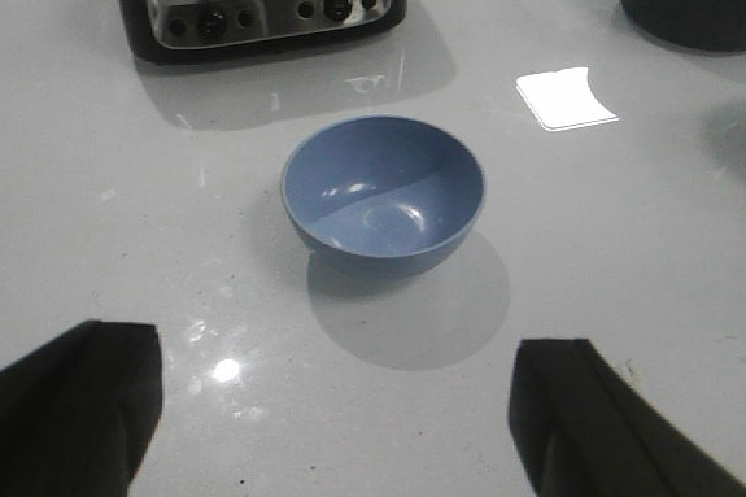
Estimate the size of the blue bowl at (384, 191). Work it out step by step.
True size ≈ 13.1 cm
Edge pixels: (283, 197), (483, 197)
Size in the image = 483 − 283 = 200 px
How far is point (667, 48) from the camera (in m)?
0.610
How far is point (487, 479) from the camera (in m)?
0.341
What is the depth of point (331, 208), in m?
0.467
